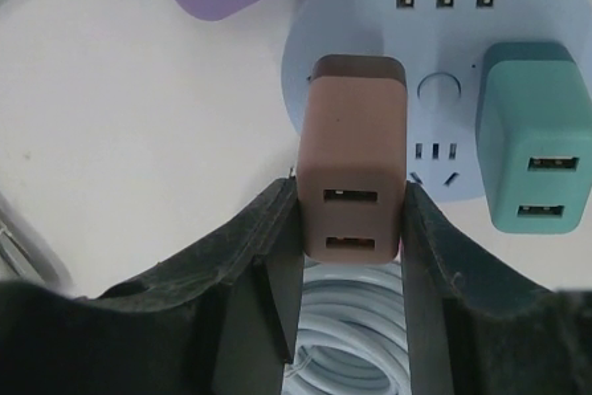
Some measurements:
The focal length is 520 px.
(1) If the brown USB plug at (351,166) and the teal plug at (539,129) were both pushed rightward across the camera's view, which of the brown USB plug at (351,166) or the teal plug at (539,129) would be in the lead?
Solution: the teal plug
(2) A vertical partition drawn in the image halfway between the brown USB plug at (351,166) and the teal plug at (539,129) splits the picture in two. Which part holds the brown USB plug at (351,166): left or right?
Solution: left
